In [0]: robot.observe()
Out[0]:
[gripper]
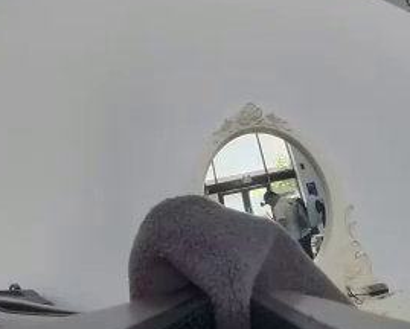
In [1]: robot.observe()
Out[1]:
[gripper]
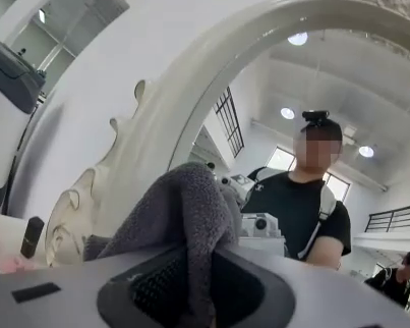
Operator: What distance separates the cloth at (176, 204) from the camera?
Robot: Roughly 9.9 centimetres
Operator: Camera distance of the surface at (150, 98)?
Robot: Roughly 15.8 centimetres
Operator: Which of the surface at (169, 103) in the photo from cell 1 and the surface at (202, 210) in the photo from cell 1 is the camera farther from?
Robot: The surface at (169, 103) in the photo from cell 1
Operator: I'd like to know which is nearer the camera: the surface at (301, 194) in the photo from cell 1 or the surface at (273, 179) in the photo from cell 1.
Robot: The surface at (301, 194) in the photo from cell 1
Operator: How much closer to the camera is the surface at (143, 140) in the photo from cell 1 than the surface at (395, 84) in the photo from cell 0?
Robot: 71.9 centimetres
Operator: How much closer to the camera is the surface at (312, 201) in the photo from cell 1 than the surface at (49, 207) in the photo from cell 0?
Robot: 30.8 centimetres
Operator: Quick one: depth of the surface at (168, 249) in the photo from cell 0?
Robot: Roughly 9.5 centimetres
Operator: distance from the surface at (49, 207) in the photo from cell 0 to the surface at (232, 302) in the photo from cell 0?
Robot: Roughly 93.3 centimetres
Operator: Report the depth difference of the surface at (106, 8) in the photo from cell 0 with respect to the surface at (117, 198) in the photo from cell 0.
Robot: Roughly 32.3 centimetres
